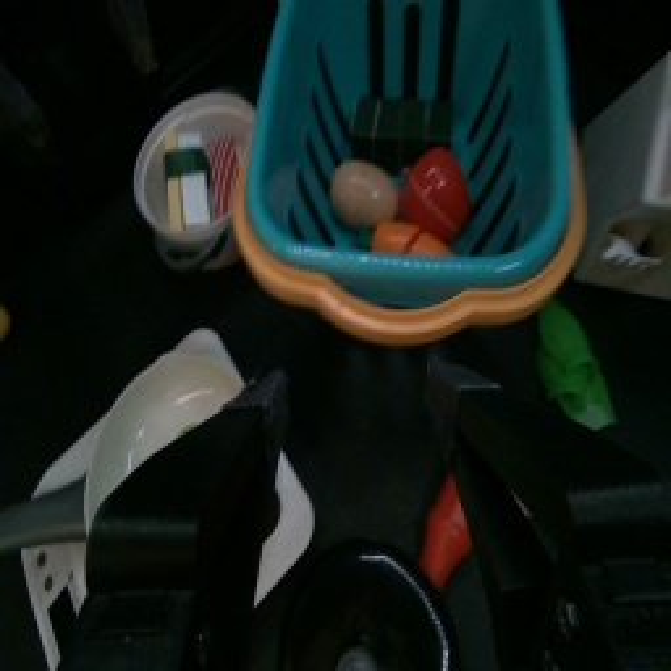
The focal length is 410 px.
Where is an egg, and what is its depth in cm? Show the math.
Location: (365, 190)
Opposite edges: (331, 195), (397, 195)
Span in the image = 397 - 331 = 66 px
True span ≈ 5.1 cm
Depth = focal length × true span / span in the image = 410 × 5.1 / 66 = 31.7 cm
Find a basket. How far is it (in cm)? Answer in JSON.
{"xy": [289, 250], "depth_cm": 20.2}
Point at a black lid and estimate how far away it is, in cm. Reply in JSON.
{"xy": [365, 619], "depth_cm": 24.0}
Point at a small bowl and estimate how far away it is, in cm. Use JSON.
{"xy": [195, 171], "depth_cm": 33.6}
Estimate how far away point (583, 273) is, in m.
0.300
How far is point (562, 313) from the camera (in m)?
0.296
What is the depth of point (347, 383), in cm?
30.9
